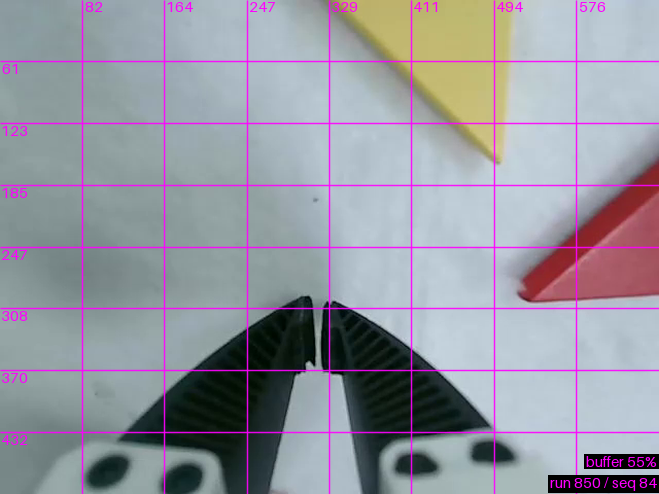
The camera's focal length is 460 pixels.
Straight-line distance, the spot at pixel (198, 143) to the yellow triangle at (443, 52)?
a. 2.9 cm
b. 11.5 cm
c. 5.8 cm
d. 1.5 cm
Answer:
c.
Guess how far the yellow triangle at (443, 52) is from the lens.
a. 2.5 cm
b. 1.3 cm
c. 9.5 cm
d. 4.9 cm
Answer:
c.
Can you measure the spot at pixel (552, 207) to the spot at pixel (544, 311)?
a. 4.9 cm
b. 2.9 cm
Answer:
b.
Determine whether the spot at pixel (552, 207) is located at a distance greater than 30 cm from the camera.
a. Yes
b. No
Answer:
b.
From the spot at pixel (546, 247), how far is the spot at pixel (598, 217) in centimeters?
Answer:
1.4 cm.
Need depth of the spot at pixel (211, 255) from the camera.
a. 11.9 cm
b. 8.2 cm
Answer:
a.
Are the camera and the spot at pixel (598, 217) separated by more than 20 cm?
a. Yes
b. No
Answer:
b.
